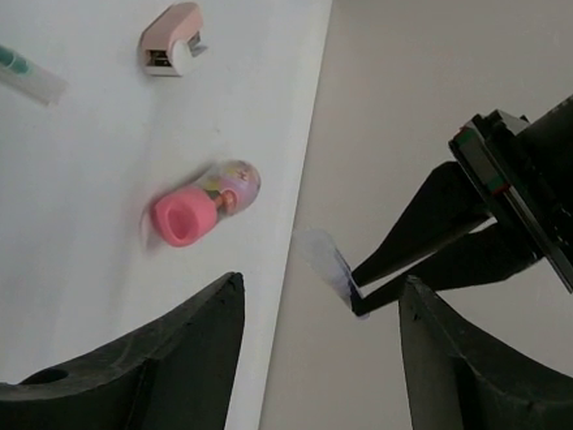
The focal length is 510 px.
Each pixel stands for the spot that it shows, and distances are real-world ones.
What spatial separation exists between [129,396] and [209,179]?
38.4 centimetres

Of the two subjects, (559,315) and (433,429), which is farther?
(559,315)

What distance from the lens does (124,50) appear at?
1.171 feet

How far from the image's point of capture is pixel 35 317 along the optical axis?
1.015 feet

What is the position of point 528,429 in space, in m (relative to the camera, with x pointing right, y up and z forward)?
(0.022, -0.020, 0.045)

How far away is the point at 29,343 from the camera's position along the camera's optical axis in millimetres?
307

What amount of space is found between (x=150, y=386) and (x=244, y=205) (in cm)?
40.2

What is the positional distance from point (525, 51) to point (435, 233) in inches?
26.19

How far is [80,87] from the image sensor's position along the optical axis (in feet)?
1.055

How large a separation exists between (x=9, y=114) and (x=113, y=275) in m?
0.139

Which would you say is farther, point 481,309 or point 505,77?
point 505,77

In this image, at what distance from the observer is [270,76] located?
62.8 centimetres

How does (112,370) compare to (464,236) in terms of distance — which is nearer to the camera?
(112,370)

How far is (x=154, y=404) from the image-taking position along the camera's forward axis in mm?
82

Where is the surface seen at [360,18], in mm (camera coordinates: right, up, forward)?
(123, 327, 845)

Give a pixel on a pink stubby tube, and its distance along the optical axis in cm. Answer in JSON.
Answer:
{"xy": [202, 206], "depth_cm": 41.2}

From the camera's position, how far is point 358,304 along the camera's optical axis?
235 millimetres

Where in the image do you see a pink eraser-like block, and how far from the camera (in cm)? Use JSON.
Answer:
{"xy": [172, 39], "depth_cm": 36.9}

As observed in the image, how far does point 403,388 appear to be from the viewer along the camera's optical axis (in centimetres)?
70.5
